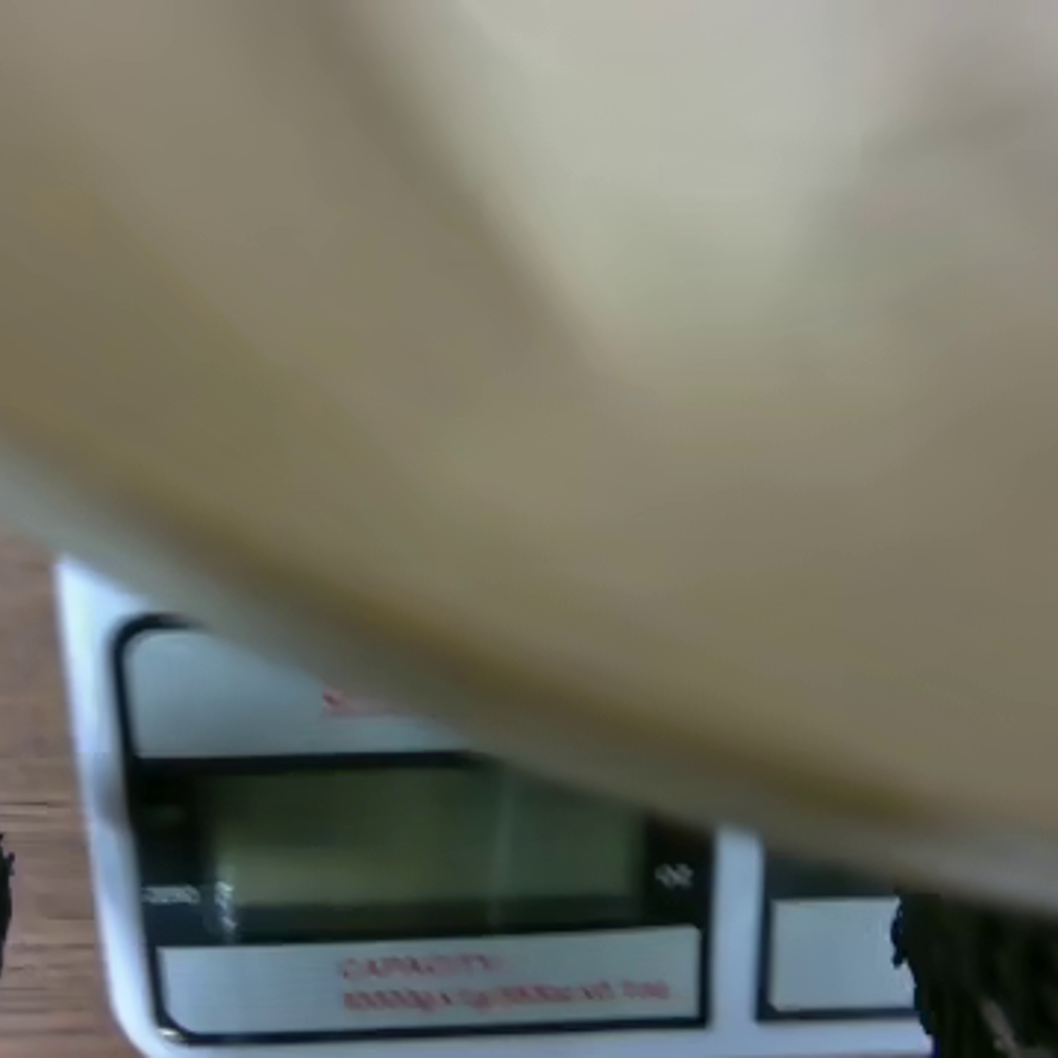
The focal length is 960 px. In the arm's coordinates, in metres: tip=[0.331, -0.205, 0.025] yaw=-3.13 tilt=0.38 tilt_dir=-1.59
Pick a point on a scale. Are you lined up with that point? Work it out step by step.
Scale: at (374, 894)
Where the gripper would land: (462, 817)
Error right in the image ≈ -0.010 m
Error up in the image ≈ -0.010 m
Image right, in the arm's axes = (cos(yaw), sin(yaw)) = (cos(-3.13), sin(-3.13)) = (-1.000, -0.012)
Image up, in the arm's axes = (-sin(yaw), cos(yaw)) = (0.012, -1.000)
Move = error right * image right + error up * image up = -0.010 * (-1.000, -0.012) + (-0.010) * (0.012, -1.000) = (0.010, 0.010) m
New position = tip + move = (0.331, -0.205) + (0.010, 0.010) = (0.341, -0.195) m
Length of the move = sqrt(0.010^2 + 0.010^2) = 0.014 m
Lined up (within 0.02 m)? 0.014 < 0.02, so yes
